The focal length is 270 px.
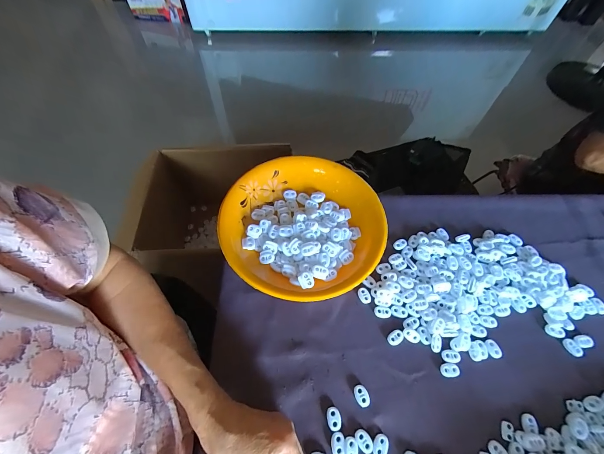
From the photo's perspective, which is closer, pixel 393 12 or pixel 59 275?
pixel 59 275

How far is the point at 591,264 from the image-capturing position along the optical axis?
43.0cm

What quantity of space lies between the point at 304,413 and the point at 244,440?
0.092 meters

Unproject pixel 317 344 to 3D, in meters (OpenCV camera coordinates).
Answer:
(0.020, 0.152, 0.351)

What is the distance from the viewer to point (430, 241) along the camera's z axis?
1.400ft

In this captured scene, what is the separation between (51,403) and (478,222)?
0.549 m

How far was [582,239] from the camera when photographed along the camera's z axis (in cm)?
45.3

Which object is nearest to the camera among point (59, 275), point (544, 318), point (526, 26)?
point (59, 275)

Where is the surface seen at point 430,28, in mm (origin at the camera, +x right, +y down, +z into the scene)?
(924, -1429, 1957)

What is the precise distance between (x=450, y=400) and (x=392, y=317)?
11.0 centimetres

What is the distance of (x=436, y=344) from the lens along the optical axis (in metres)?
0.352

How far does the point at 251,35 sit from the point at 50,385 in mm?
2387

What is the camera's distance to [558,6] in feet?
5.955

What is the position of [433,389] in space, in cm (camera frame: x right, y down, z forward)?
(16.0, 19.8, 33.0)

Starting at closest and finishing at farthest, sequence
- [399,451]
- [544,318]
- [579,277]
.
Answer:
[399,451] → [544,318] → [579,277]

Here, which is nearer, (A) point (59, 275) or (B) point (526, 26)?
(A) point (59, 275)

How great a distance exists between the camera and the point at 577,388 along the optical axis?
338 millimetres

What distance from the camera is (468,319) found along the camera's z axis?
14.48 inches

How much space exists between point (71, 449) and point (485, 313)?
0.462 m

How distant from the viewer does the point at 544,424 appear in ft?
1.041

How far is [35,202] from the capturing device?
230mm

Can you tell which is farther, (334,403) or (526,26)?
(526,26)
